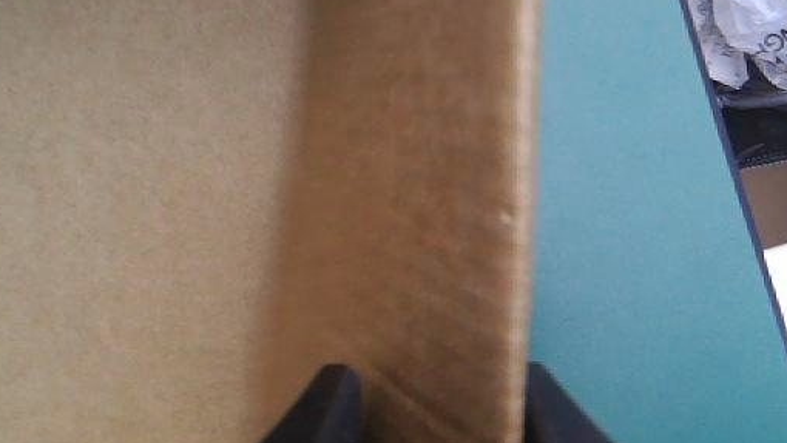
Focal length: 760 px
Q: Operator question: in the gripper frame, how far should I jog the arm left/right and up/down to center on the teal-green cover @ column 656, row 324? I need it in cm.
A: right by 7.2, down by 4.1
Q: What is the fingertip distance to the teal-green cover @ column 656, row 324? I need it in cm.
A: 13.5
